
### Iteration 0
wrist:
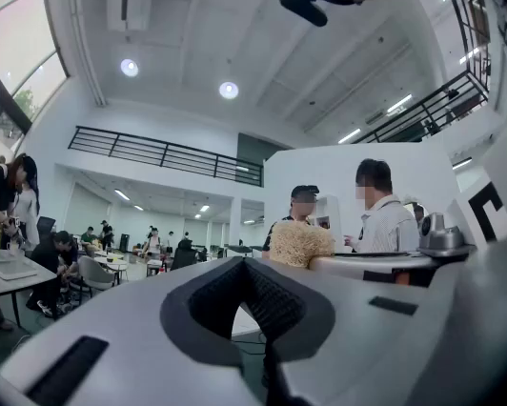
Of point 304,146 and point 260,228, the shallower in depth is point 304,146.
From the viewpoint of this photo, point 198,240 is 6.64 meters away.

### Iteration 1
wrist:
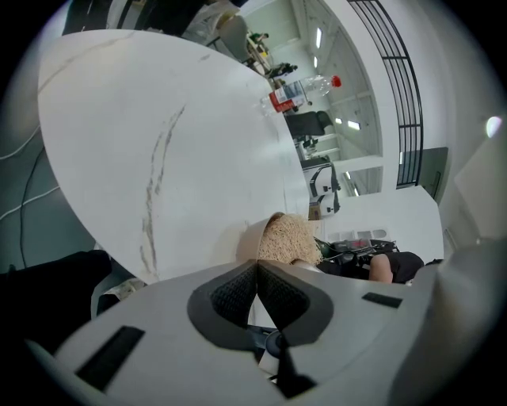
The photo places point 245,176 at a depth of 0.19 meters.
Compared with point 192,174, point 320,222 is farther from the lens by 1.83 meters.
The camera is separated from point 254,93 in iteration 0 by 4.01 meters.
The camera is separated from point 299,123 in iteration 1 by 1.35 meters.

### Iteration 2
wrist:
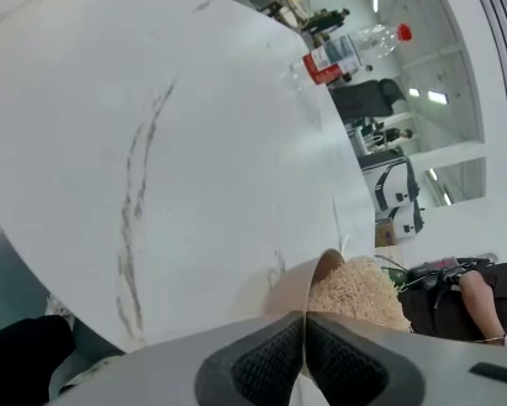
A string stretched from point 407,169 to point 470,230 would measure 1.34 meters.
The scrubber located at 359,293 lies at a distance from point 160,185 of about 0.15 meters.
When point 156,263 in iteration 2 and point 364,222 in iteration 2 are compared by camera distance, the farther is point 364,222 in iteration 2.
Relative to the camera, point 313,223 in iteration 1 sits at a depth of 1.99 meters.
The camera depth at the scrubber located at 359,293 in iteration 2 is 0.10 meters.
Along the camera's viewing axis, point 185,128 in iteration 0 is 3.71 meters out.
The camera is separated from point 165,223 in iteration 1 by 0.08 meters.
